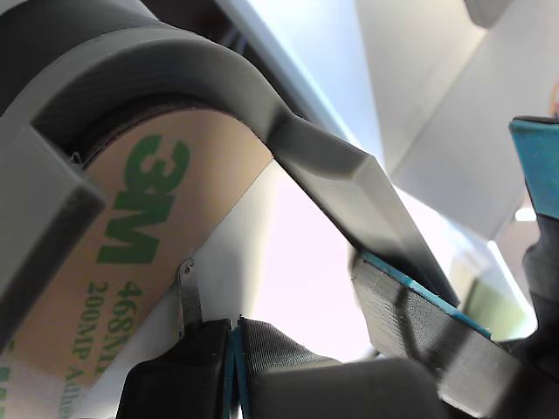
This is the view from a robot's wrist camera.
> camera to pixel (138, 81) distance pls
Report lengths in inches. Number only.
3.6
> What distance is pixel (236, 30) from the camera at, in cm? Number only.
21.9
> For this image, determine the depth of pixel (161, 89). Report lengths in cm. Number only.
9.5
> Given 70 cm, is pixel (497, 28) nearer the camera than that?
Yes
